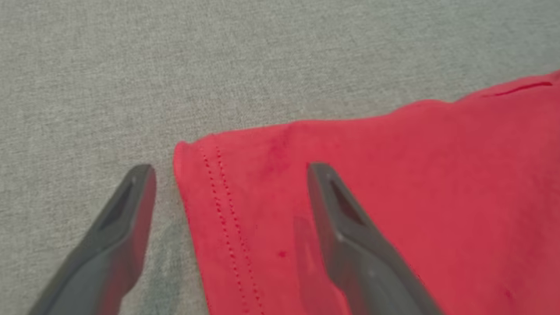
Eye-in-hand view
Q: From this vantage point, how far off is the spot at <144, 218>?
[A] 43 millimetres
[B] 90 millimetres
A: B
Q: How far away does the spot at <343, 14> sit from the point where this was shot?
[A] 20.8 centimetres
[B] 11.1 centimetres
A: A
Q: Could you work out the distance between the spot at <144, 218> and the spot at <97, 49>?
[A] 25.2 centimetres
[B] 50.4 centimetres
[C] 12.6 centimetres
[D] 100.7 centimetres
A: C
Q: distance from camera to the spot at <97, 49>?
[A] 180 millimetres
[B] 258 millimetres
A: A
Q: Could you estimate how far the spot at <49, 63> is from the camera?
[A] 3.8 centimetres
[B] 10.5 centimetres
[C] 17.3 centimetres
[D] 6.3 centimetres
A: C
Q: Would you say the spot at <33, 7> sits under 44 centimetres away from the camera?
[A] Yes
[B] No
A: A
